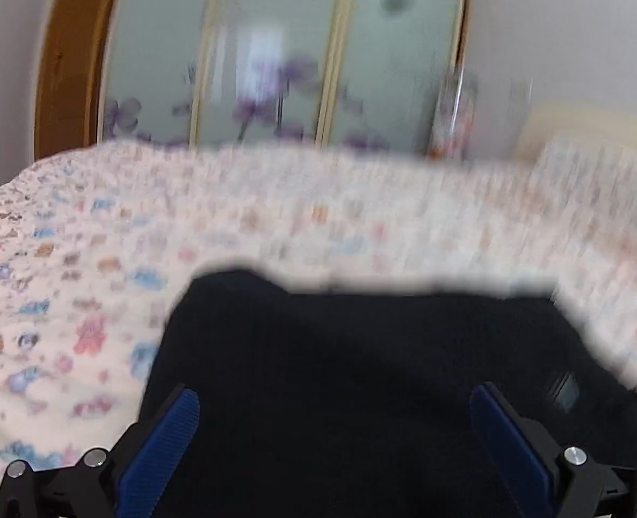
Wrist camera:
Question: point [520, 142] or point [412, 106] nearer to camera
Answer: point [520, 142]

Question: How far apart are point [412, 106] and point [293, 149] in real space, point to point? Measure in feet.
Answer: 4.5 ft

Question: Quick one: point [416, 82] or point [293, 149], which is farther out from the camera?
Answer: point [416, 82]

Question: Estimate the real-world distance between point [80, 285] and point [520, 142]. Measure in feet.
Answer: 5.9 ft

